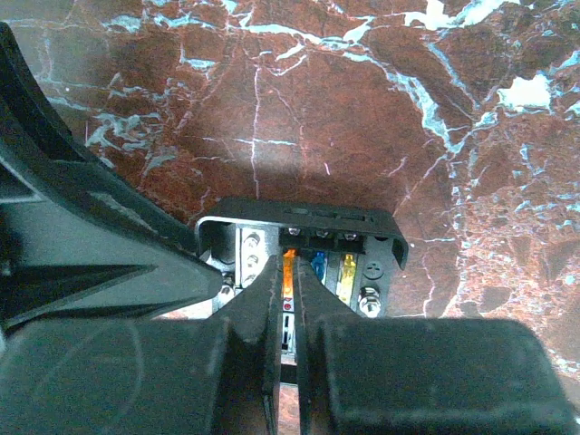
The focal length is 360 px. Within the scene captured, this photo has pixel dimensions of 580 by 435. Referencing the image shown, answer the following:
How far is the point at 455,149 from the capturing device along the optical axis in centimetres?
15.7

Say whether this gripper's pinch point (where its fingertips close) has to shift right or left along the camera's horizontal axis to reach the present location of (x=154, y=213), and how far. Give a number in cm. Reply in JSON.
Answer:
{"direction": "left", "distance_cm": 5.5}

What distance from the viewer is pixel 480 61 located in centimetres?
14.3

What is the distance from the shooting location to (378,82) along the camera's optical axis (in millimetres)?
151

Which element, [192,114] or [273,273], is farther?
[192,114]

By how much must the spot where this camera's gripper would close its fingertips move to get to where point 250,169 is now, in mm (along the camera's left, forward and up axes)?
(14, 21, 42)

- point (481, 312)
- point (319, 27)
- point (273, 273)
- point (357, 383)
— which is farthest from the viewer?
point (481, 312)

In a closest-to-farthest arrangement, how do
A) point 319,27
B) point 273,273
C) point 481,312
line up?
point 273,273 < point 319,27 < point 481,312

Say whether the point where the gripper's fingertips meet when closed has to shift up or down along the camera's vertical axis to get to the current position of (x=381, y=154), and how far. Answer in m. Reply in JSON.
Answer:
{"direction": "up", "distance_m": 0.048}

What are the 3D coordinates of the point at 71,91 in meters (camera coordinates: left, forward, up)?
(0.104, 0.166, 0.060)

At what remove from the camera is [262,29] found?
14.8 cm

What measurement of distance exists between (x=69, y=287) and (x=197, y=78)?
0.100 metres

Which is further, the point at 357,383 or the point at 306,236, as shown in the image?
the point at 306,236

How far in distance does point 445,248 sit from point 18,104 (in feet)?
0.603

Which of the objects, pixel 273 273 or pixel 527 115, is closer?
pixel 273 273

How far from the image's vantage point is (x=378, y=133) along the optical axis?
0.158 meters

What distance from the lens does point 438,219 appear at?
0.169 metres

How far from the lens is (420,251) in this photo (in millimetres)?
175

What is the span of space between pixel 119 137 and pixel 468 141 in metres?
0.162

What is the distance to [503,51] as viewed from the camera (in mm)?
141

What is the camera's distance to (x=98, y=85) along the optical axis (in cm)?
16.3

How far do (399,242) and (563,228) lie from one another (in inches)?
3.34

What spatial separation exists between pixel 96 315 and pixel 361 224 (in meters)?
0.108

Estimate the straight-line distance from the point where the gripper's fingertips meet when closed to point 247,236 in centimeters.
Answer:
1.7

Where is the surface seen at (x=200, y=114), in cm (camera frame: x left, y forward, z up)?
(4.2, 16.3, 4.9)

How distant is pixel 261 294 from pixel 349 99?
97 mm

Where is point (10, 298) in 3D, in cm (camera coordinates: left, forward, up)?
(8.7, 10.9, -2.4)
